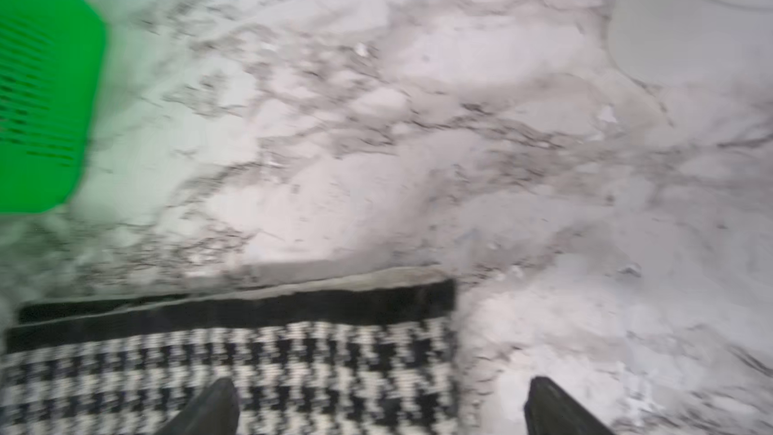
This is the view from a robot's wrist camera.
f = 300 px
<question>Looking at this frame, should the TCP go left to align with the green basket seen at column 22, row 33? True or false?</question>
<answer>True</answer>
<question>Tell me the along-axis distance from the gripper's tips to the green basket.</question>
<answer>Approx. 19.7 cm</answer>
